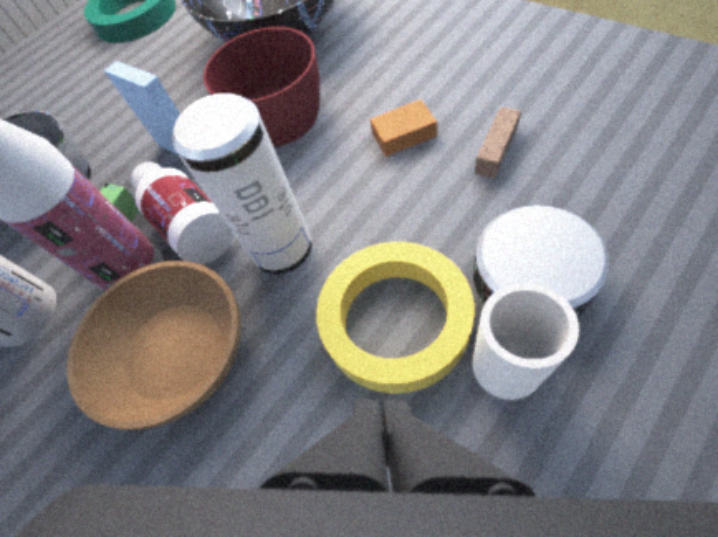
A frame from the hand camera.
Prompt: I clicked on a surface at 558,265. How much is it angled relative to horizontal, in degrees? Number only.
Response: 0

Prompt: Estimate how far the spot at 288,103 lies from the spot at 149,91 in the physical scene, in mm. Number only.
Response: 117

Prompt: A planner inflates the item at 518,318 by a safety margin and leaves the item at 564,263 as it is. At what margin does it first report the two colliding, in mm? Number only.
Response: 6

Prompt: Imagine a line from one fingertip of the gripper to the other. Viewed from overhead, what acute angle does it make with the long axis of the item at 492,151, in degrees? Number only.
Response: 66

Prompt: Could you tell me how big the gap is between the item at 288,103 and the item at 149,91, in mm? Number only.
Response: 32

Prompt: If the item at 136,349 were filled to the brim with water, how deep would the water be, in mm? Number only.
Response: 28

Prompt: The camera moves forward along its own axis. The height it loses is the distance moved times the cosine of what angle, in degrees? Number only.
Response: 33

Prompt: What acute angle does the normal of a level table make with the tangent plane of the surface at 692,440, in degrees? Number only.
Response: 90

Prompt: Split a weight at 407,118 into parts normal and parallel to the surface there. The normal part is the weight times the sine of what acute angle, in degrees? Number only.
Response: 90

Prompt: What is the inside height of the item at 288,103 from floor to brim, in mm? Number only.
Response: 52

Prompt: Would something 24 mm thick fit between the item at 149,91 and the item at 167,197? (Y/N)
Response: Y

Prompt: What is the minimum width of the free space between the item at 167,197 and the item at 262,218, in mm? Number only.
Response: 15

